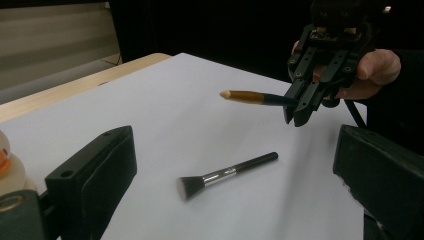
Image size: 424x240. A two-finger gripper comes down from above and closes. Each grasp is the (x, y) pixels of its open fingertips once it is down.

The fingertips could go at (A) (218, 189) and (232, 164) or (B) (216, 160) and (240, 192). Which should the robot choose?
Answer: B

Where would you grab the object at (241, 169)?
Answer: [[227, 164], [240, 182]]

